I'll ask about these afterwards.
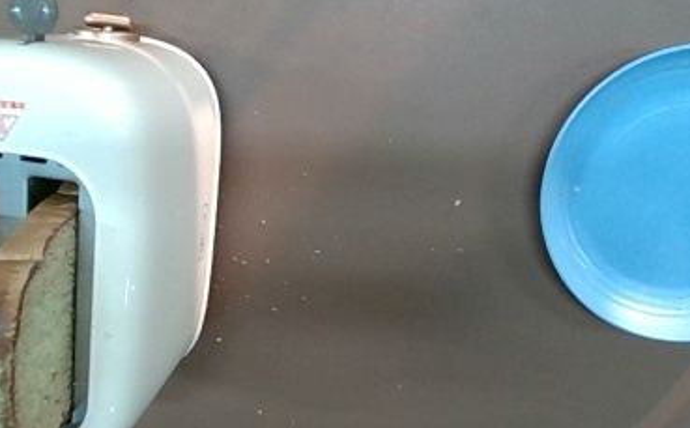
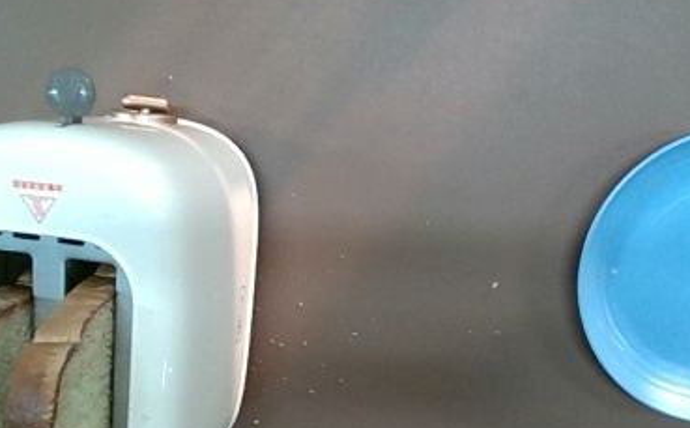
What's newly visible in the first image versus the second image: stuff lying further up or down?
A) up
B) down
B)

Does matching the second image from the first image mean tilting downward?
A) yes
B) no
B)

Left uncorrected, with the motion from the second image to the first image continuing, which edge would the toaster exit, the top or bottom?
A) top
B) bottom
A)

